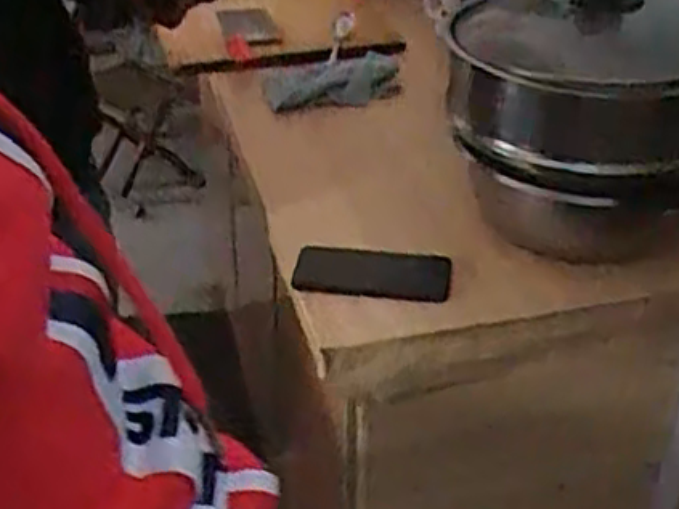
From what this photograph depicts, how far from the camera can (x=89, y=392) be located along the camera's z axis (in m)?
0.268

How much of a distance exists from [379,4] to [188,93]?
0.354m

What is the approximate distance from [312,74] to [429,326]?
55.4 centimetres

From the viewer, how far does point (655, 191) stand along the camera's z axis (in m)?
0.907

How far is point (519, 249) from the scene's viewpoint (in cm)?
105.2

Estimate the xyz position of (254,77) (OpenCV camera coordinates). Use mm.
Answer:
(-120, -248, 1387)

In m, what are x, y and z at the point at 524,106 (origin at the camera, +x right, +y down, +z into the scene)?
(0.167, -0.134, 0.893)

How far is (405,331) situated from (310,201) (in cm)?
33.9

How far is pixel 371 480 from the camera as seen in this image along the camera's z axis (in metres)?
1.054

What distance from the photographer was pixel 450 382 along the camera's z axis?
0.984m

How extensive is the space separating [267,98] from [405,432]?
54.5cm

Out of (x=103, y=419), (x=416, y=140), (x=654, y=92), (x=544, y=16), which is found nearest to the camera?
(x=103, y=419)

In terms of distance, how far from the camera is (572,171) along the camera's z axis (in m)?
0.906

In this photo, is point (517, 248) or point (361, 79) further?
point (361, 79)

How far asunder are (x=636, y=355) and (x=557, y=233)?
0.166 metres

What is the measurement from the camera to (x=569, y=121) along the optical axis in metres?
0.879

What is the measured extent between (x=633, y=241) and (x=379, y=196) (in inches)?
13.63

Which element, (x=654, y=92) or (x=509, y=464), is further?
(x=509, y=464)

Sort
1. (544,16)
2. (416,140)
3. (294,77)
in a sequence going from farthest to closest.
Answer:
(294,77) → (416,140) → (544,16)

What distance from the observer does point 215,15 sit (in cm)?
147.0

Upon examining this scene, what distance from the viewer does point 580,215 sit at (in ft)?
3.140

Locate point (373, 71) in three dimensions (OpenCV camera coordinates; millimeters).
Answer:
(46, -247, 1332)
